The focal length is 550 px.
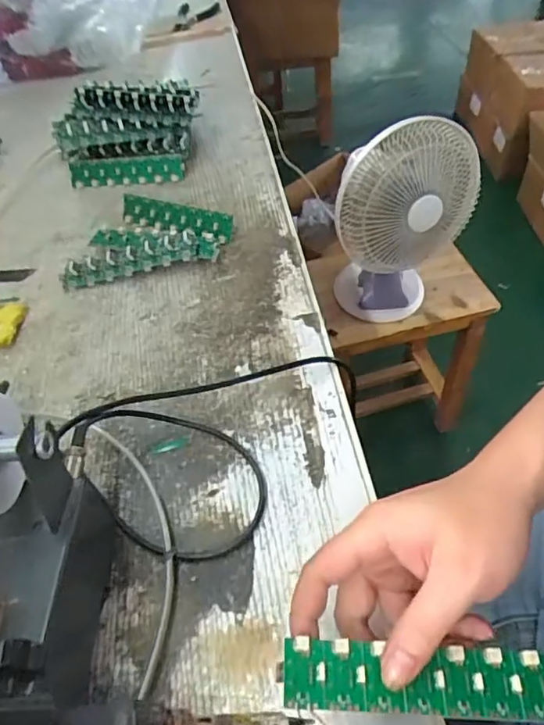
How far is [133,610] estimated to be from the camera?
13.45 inches

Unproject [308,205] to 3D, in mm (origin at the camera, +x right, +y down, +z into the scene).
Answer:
(85, -366, 1273)

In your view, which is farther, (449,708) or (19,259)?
(19,259)

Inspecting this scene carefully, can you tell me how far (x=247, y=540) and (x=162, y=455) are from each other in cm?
9.4

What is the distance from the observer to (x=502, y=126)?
5.151 ft

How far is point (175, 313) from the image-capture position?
505 mm

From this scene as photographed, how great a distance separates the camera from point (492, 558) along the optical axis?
0.26m

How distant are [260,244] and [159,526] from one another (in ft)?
0.99

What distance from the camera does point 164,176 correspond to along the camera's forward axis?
0.64 m

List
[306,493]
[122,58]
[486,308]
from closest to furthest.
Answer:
[306,493], [122,58], [486,308]

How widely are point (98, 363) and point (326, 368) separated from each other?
0.648 feet

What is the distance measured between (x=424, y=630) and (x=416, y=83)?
92.12 inches

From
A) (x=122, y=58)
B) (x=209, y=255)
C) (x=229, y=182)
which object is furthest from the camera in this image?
(x=122, y=58)

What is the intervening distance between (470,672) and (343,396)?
207 mm

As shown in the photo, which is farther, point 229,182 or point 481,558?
point 229,182

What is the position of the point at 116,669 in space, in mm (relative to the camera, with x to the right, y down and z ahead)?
(-91, 180, 320)

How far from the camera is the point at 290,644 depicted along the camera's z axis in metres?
0.27

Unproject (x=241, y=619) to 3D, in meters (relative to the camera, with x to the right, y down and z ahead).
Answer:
(-0.018, 0.157, 0.333)

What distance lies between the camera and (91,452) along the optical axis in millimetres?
417

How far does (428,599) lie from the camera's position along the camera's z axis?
0.869ft

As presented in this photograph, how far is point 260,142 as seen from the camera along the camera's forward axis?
25.98 inches

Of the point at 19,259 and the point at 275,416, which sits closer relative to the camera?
the point at 275,416

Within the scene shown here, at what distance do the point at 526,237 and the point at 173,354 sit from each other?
3.875 ft
